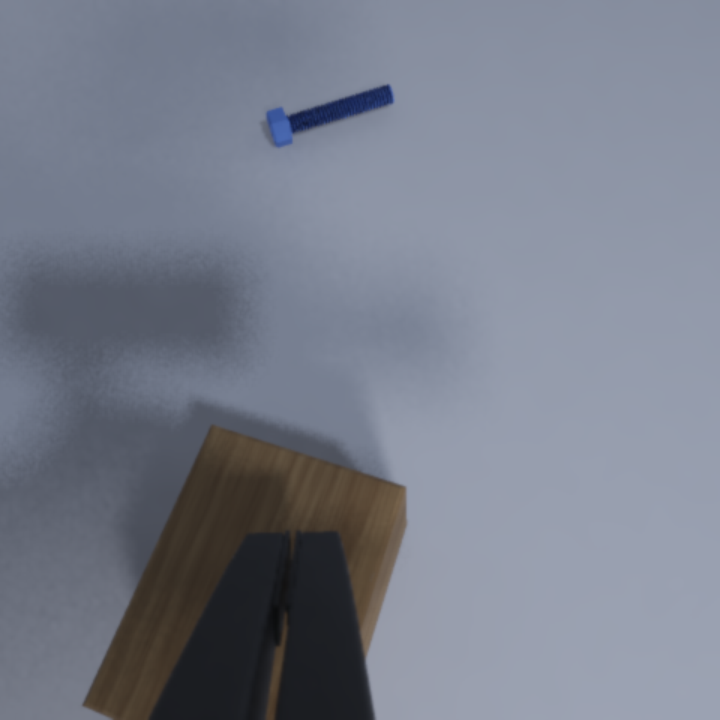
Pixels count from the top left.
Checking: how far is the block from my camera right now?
The block is at a depth of 13.8 centimeters.
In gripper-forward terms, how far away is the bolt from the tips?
The axial distance from the jaws to the bolt is 17.3 centimeters.
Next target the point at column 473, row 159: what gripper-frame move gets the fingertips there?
In the end effector's own frame, reaching the point at column 473, row 159 takes a move of 5.7 centimeters right, 6.1 centimeters up and 16.2 centimeters forward.
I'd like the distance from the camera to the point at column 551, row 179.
The z-distance from the camera to the point at column 551, row 179 is 23.3 centimeters.
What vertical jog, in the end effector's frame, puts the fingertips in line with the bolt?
The vertical component of the bolt's offset from the gripper axis, in the wrist image, is 7.9 centimeters up.
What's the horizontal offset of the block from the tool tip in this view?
Laterally, the block lies away from the gripper tips by 2.2 centimeters left.
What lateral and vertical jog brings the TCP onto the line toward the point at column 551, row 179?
The end effector points straight at the point at column 551, row 179 after shifting 8.5 centimeters right and 5.4 centimeters up.
